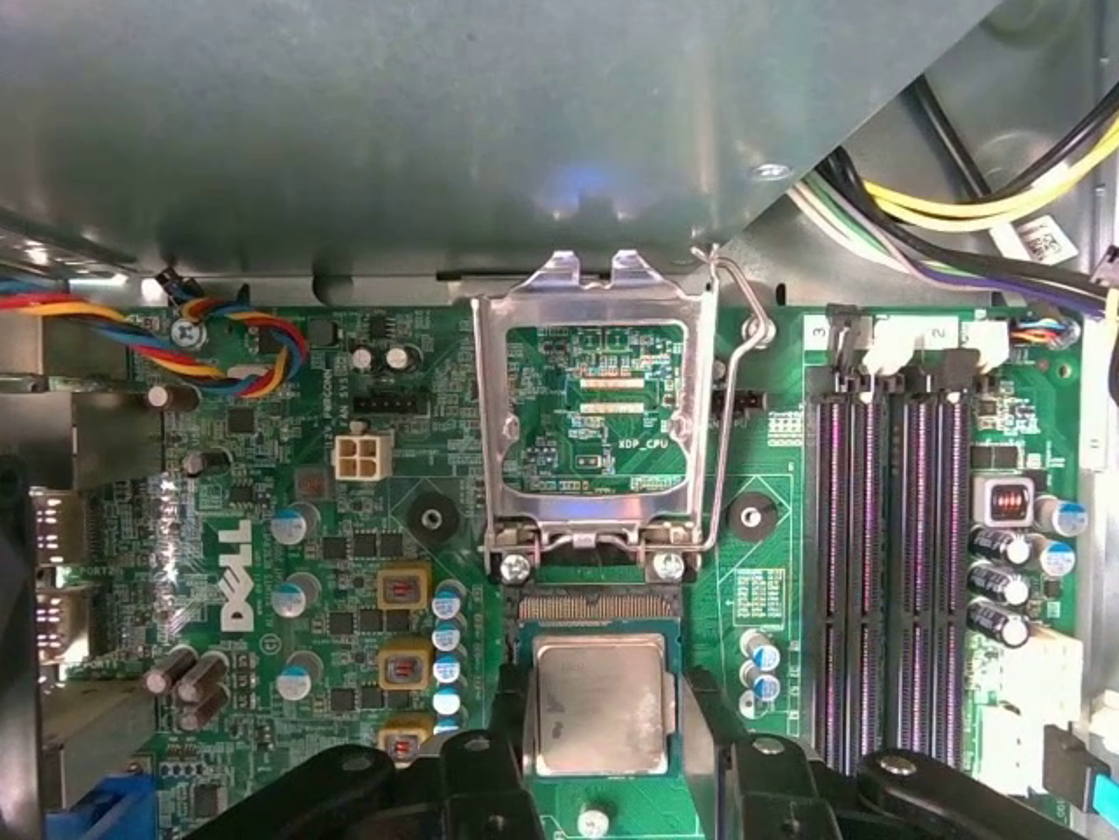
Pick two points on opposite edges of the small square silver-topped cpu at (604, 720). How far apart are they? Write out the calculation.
True size ~ 3.2 cm
Edges: (603, 636), (605, 774)
Size in pixels = sqrt((605 - 603)**2 + (774 - 636)**2) = 138 px
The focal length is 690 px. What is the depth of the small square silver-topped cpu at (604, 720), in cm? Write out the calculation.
Distance from the camera = focal length * true size / size in pixels = 690 * 3.2 / 138 = 16.0 cm
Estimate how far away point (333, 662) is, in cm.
16.2
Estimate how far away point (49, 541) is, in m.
0.153
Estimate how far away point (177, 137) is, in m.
0.080
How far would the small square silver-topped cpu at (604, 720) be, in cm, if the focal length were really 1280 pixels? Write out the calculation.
Distance from the camera = focal length * true size / size in pixels = 1280 * 3.2 / 138 = 29.7 cm
